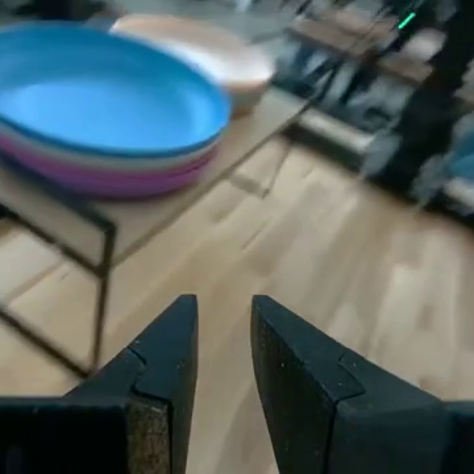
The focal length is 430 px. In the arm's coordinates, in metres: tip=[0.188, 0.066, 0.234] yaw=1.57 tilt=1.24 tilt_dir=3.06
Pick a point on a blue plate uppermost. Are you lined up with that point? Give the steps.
Blue plate uppermost: at (98, 92)
Spot straight below the gripper: below the picture
Offset right in the picture ≈ -0.075 m
Offset up in the picture ≈ 0.288 m
Picture right, in the arm's axes = (cos(yaw), sin(yaw)) = (cos(1.57), sin(1.57)) = (0.001, 1.000)
Picture up, in the arm's axes = (-sin(yaw), cos(yaw)) = (-1.000, 0.001)
Move = offset right · picture right + offset up · picture up = -0.075 · (0.001, 1.000) + 0.288 · (-1.000, 0.001) = (-0.288, -0.075) m
Goal = tip + move = (0.188, 0.066) + (-0.288, -0.075) = (-0.100, -0.009) m
Length of the move = √((-0.288)² + (-0.075)²) = 0.298 m
Lined up (within 0.02 m)? 0.298 ≥ 0.02, so no
